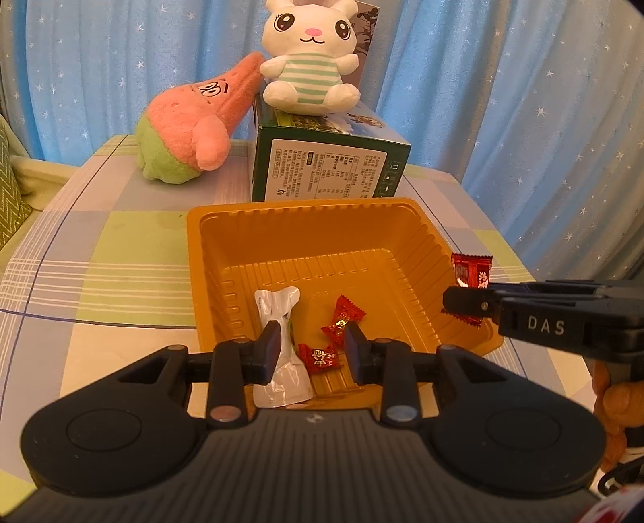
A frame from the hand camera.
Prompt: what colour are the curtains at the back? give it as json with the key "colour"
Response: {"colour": "blue"}

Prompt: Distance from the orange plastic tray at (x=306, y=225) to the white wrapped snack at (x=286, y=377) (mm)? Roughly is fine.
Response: Approx. 164 mm

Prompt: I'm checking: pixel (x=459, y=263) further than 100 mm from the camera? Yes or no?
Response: Yes

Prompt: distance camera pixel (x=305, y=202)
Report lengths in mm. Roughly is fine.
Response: Approx. 315 mm

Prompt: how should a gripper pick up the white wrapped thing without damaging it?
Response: gently, with a light squeeze

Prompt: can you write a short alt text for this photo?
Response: a black gripper reaches toward a tray of wrapped snacks on a checked tablecloth, with two plush toys behind it.

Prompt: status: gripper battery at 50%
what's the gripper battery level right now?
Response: the gripper battery is at 50%.

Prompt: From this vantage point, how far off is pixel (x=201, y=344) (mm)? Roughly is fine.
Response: Approx. 189 mm

